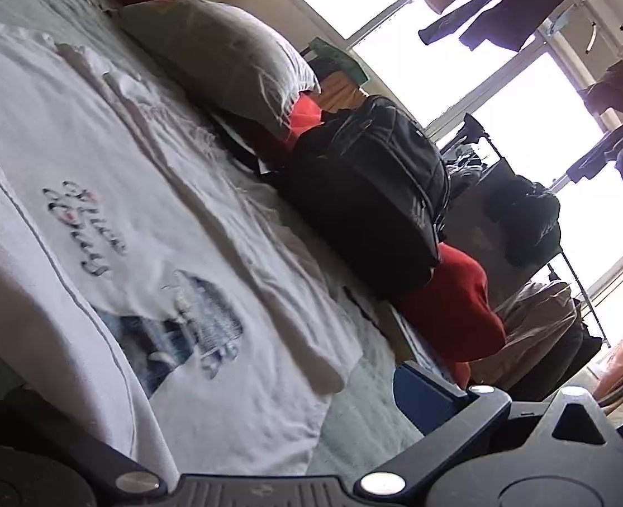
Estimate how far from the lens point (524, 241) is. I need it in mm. I'd say 1724 millimeters.
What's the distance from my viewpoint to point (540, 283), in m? Roughly 1.940 meters.
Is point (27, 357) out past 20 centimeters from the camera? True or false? False
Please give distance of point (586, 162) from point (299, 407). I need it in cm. That's roughly 237.0 centimeters.
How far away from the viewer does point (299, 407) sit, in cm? I'd estimate 28.6 centimeters.
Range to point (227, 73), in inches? About 28.5 inches.
